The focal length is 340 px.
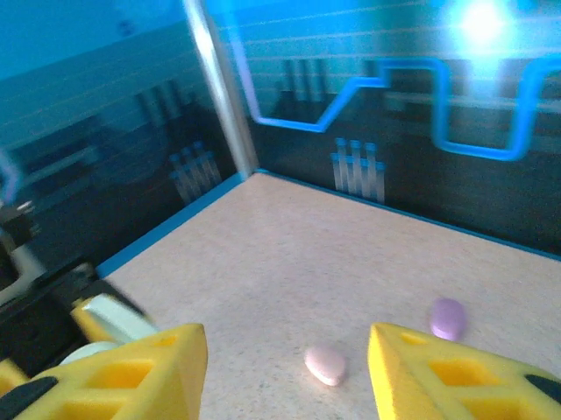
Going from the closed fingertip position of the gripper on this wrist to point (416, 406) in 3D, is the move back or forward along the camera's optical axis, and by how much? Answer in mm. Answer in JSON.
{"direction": "back", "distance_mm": 32}

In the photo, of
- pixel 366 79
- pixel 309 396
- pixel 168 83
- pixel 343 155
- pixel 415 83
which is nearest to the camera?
pixel 309 396

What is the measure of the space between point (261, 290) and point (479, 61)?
0.490 meters

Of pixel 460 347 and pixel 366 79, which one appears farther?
pixel 366 79

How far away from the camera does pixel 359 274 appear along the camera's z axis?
23.36 inches

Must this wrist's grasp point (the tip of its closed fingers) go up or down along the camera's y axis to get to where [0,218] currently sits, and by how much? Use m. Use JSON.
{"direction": "up", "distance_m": 0.032}

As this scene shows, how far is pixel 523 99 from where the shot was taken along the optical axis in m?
0.466

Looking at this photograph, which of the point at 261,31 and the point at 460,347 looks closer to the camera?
the point at 460,347

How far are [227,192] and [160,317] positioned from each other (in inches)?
16.68

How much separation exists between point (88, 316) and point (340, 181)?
0.679 meters

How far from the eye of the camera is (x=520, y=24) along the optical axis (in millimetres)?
425

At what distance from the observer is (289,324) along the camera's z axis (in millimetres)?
542

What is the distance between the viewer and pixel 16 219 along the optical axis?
0.561ft

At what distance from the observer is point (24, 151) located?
25.52 inches

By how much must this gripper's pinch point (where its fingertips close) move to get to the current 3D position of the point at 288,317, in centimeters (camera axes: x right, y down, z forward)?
(1.0, 13.3, 46.0)

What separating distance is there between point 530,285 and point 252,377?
0.428 m

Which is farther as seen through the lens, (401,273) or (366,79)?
(366,79)

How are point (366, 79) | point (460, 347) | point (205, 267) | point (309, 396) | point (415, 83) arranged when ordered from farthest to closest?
1. point (205, 267)
2. point (366, 79)
3. point (415, 83)
4. point (309, 396)
5. point (460, 347)

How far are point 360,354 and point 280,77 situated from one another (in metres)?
0.587

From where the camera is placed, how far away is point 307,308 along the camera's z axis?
559 millimetres

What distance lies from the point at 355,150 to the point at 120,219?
0.567 metres

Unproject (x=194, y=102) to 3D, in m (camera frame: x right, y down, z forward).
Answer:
(-0.222, -0.281, 0.868)

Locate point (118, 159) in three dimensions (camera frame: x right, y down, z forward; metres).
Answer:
(-0.370, -0.122, 0.775)

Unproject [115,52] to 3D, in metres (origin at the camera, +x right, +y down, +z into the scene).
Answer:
(-0.347, -0.337, 0.709)

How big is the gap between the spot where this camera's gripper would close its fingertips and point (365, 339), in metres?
0.441

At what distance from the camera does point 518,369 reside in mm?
64

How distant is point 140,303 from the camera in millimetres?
656
